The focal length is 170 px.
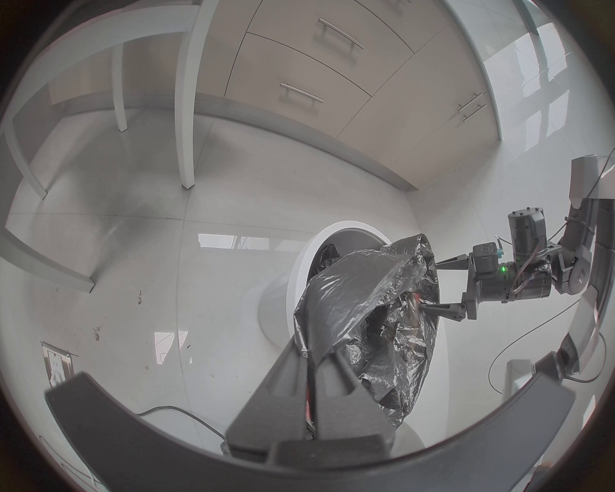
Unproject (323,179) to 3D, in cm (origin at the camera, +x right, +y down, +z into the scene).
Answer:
(6.3, -26.7, 63.6)

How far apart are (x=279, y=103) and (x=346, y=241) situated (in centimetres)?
52.8

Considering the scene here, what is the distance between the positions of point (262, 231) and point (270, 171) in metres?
0.222

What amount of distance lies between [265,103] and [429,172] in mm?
962

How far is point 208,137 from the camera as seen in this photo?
1.411 ft

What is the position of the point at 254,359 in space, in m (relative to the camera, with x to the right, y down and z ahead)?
(-0.114, 0.243, 0.302)

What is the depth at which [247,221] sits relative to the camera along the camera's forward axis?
41.1cm

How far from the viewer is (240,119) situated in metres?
0.511

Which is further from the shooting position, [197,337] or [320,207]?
[320,207]

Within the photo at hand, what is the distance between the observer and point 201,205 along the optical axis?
0.360 metres

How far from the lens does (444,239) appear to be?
84.6 cm

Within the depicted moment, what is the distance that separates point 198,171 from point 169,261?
258 mm

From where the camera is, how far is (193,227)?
0.335 m

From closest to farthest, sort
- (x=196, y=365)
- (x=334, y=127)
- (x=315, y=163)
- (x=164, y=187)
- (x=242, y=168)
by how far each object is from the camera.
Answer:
(x=196, y=365) < (x=164, y=187) < (x=242, y=168) < (x=334, y=127) < (x=315, y=163)

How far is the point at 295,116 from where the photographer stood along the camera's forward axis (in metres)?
0.499

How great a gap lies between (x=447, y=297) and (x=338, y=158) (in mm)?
1033

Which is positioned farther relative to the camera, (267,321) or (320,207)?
(320,207)

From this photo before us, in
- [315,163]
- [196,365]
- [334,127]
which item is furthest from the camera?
[315,163]

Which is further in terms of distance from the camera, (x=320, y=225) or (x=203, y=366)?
(x=320, y=225)

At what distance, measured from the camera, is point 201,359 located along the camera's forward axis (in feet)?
0.823

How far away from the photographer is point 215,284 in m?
0.321

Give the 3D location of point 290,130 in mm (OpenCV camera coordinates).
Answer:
(-71, -478, 593)

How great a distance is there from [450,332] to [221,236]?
128.6cm
